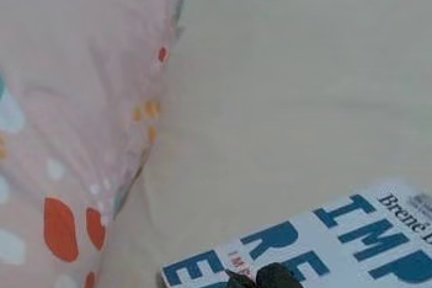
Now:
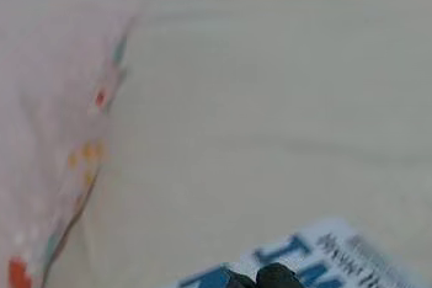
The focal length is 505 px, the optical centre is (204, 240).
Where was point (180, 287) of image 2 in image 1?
[242, 243]
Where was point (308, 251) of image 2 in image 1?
[369, 210]
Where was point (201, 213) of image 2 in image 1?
[261, 170]
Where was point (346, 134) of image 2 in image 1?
[407, 94]
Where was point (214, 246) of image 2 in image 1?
[276, 203]
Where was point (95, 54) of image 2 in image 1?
[157, 9]
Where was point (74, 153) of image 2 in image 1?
[139, 108]
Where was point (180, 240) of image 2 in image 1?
[241, 196]
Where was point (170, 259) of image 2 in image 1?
[232, 213]
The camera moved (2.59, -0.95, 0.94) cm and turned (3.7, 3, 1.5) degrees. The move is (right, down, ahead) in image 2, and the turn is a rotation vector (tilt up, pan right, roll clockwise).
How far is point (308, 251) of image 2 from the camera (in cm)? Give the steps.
In image 1: (369, 210)
Lens distortion: small
Without the rotation = (369, 210) rotated by (-3.7, -3, -1.5) degrees = (340, 239)
Disparity in x = 340 − 308 = 32 px
Pixels from centre = 340 − 204 = 136 px
Depth = (focal length × move right − pixels from centre × move ahead) / disparity = (505 × 2.59 − 136 × 0.94) / 32 = (1307.95 − 127.84) / 32 = 1180.11 / 32 = 36.9 cm
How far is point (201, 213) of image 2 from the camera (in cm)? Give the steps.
In image 1: (261, 170)
Lens distortion: small
Without the rotation = (261, 170) rotated by (-3.7, -3, -1.5) degrees = (233, 202)
Disparity in x = 233 − 201 = 32 px
Pixels from centre = 233 − 204 = 29 px
Depth = (focal length × move right − pixels from centre × move ahead) / disparity = (505 × 2.59 − 29 × 0.94) / 32 = (1307.95 − 27.26) / 32 = 1280.69 / 32 = 40.0 cm
